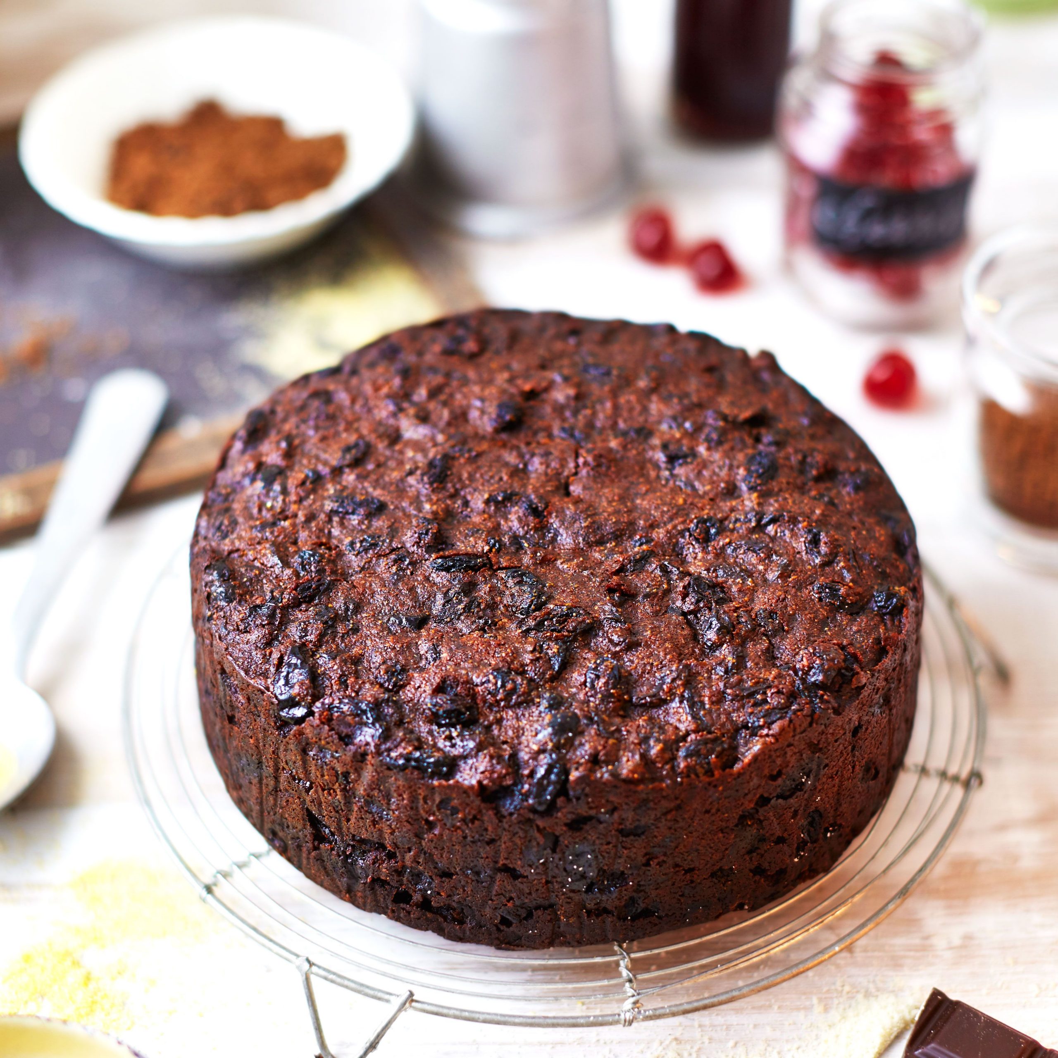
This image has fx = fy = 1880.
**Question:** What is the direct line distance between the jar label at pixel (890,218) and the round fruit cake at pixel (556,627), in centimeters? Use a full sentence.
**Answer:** A straight line from the jar label at pixel (890,218) to the round fruit cake at pixel (556,627) would be 24.0 cm long.

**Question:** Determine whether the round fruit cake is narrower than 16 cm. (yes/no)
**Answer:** no

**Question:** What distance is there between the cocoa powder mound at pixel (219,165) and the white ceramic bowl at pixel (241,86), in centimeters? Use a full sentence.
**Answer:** Measured point to point, the cocoa powder mound at pixel (219,165) and the white ceramic bowl at pixel (241,86) are 6.4 cm apart.

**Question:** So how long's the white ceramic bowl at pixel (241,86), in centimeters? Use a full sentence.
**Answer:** Tip to tip, the white ceramic bowl at pixel (241,86) measures about 15.5 cm.

